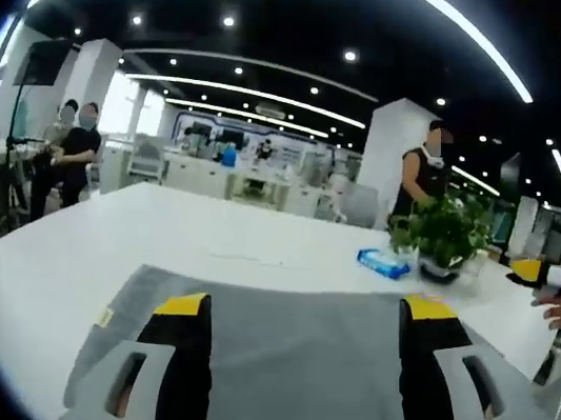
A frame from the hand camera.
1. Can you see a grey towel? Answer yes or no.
yes
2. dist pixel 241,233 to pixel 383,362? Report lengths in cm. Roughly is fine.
About 56 cm apart.
